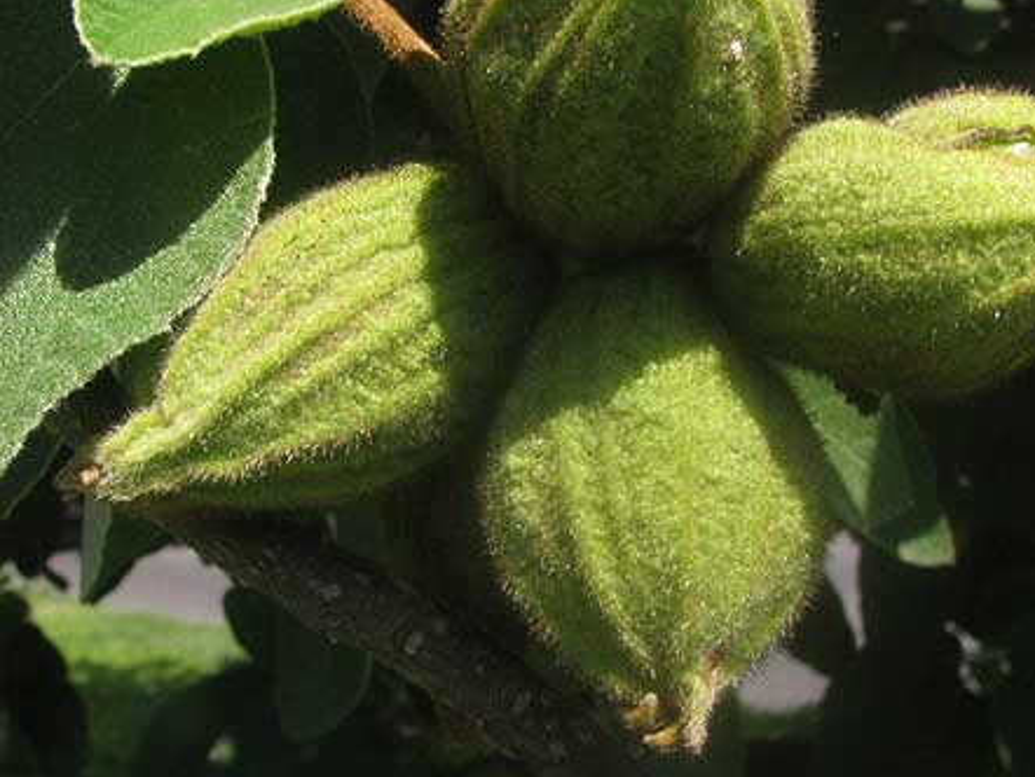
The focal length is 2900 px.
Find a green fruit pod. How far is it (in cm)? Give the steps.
Location: (654, 497)
Edge pixels: (617, 272), (691, 745)
Size in the image = sqrt((691 - 617)^2 + (745 - 272)^2) = 479 px
Real size: about 3.0 cm
Depth = focal length * real size / size in the image = 2900 * 3.0 / 479 = 18.2 cm
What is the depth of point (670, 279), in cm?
19.1
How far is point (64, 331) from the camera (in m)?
0.182
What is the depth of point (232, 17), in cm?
17.9
